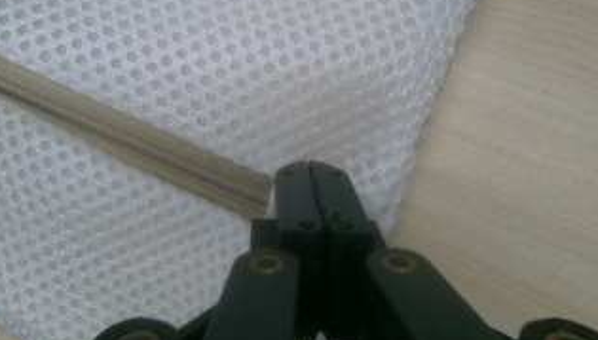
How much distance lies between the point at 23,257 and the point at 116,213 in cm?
3.5

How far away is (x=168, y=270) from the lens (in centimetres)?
11.7

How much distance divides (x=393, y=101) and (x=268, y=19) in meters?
0.04

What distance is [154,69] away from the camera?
0.389 feet

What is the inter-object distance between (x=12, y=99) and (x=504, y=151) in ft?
0.47

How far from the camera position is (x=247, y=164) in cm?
10.4

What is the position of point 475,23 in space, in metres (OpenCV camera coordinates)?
(0.046, -0.038, 0.110)

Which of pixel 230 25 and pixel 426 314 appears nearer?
pixel 426 314

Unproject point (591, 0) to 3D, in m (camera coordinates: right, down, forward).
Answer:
(0.069, -0.040, 0.102)

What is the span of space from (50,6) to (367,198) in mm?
114

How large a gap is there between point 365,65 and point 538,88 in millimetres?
42

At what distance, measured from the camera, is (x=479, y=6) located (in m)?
0.11

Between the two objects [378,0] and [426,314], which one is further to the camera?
[378,0]

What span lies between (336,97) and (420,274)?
6.0 cm

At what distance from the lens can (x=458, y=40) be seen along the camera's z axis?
0.11 metres

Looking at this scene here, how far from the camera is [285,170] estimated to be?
96 mm

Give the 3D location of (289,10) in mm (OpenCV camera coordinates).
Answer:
(-3, -46, 118)

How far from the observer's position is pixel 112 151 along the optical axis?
0.12 m

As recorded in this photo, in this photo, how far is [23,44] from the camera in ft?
0.40

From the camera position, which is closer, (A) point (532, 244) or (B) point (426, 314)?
(B) point (426, 314)

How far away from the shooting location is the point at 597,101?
10.3cm
